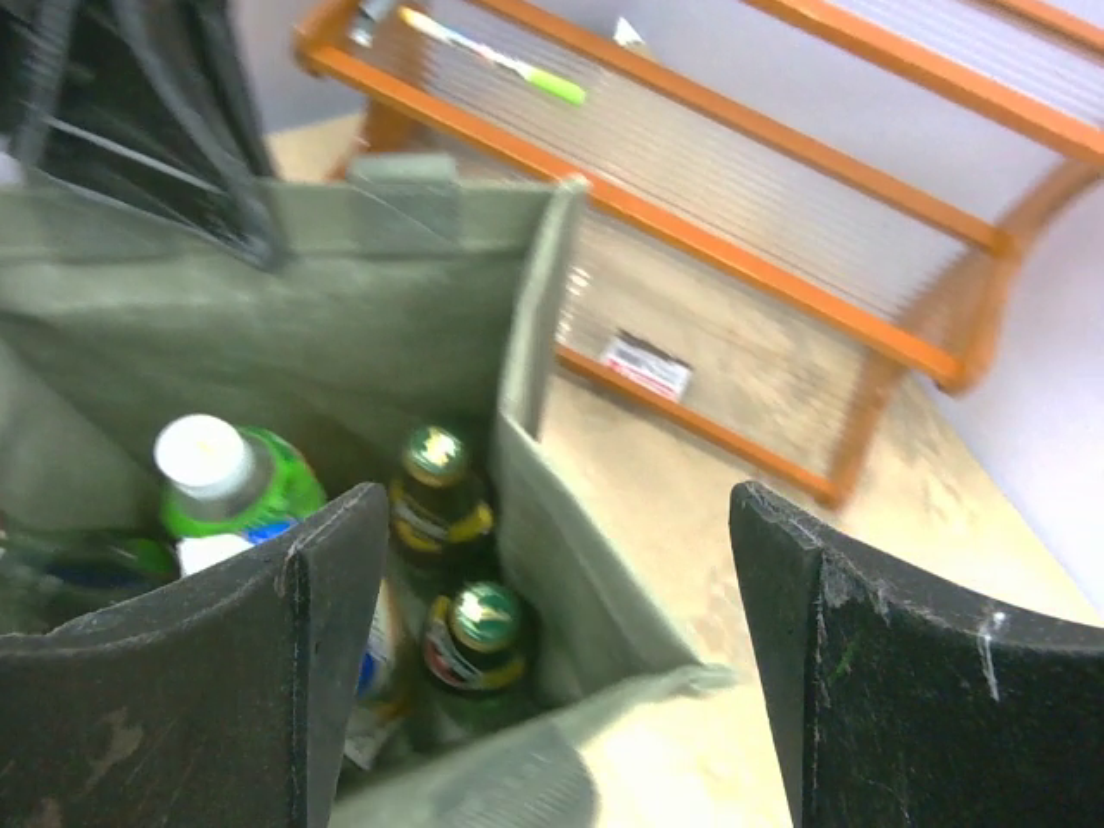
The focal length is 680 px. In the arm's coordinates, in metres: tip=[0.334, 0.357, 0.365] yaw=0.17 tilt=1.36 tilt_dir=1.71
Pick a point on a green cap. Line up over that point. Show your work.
Green cap: at (485, 620)
Where the gripper would land: (505, 625)
Offset right in the picture ≈ -0.009 m
Offset up in the picture ≈ 0.003 m
Picture right, in the arm's axes = (cos(yaw), sin(yaw)) = (cos(0.17), sin(0.17)) = (0.986, 0.169)
Picture up, in the arm's axes = (-sin(yaw), cos(yaw)) = (-0.169, 0.986)
Move = offset right × picture right + offset up × picture up = -0.009 × (0.986, 0.169) + 0.003 × (-0.169, 0.986) = (-0.009, 0.001) m
Goal = tip + move = (0.334, 0.357) + (-0.009, 0.001) = (0.325, 0.358) m
Distance to move = √((-0.009)² + 0.001²) = 0.009 m
Lined up before moving (within 0.02 m)? 0.009 < 0.02, so yes
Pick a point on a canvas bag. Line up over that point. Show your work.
Canvas bag: at (407, 311)
Where the gripper would land: (505, 625)
Offset right in the picture ≈ -0.051 m
Offset up in the picture ≈ 0.127 m
Picture right, in the arm's axes = (cos(yaw), sin(yaw)) = (cos(0.17), sin(0.17)) = (0.986, 0.169)
Picture up, in the arm's axes = (-sin(yaw), cos(yaw)) = (-0.169, 0.986)
Move = offset right × picture right + offset up × picture up = -0.051 × (0.986, 0.169) + 0.127 × (-0.169, 0.986) = (-0.072, 0.117) m
Goal = tip + move = (0.334, 0.357) + (-0.072, 0.117) = (0.262, 0.474) m
Distance to move = √((-0.072)² + 0.117²) = 0.137 m
Lined up before moving (within 0.02 m)? 0.137 ≥ 0.02, so no
